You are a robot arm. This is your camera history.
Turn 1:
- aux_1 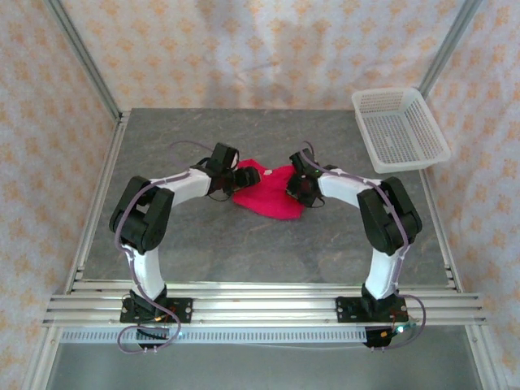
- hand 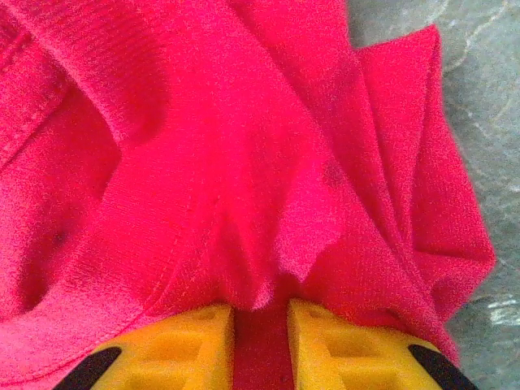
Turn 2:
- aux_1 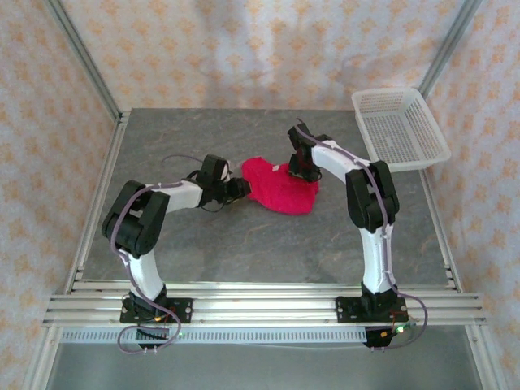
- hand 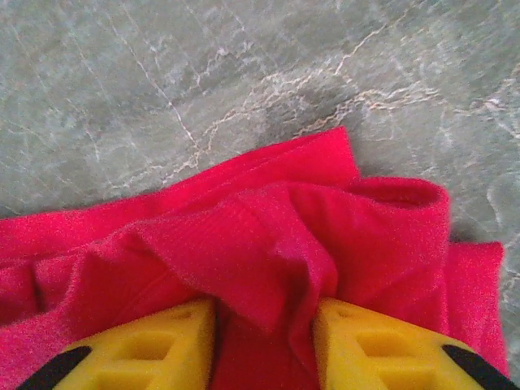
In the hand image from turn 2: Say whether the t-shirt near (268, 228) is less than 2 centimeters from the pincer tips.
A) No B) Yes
A)
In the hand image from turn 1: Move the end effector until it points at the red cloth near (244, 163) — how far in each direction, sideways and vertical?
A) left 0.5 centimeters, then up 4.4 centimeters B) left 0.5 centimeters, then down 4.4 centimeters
A)
